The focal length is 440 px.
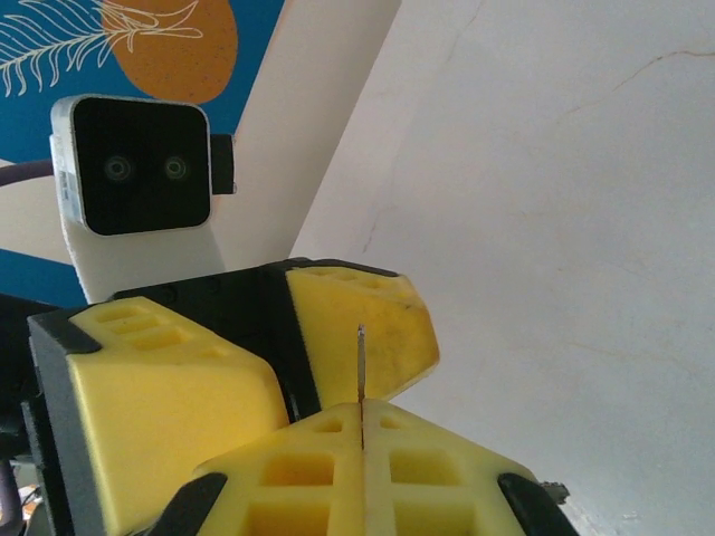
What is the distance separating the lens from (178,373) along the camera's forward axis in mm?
77

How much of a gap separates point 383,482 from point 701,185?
0.229 m

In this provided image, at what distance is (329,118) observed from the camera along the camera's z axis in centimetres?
65.0

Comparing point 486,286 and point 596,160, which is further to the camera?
point 486,286

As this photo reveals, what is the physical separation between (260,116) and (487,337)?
0.471 metres

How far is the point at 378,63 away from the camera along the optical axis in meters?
0.576

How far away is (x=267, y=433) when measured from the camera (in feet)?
0.251

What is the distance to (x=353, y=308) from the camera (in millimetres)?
130

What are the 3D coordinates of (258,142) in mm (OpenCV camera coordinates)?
(-140, -182, 633)

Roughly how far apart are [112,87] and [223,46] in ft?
0.491

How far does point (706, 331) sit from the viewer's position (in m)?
0.191

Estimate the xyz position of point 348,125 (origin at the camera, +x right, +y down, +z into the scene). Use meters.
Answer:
(-0.010, -0.197, 0.607)

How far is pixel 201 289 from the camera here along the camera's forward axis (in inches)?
5.86

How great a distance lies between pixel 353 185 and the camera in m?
0.542

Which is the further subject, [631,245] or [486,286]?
[486,286]

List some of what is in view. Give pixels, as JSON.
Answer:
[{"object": "thin silvery key", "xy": [360, 362]}]

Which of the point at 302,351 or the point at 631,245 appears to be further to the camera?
the point at 631,245

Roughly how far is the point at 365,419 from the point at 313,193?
2.077 ft
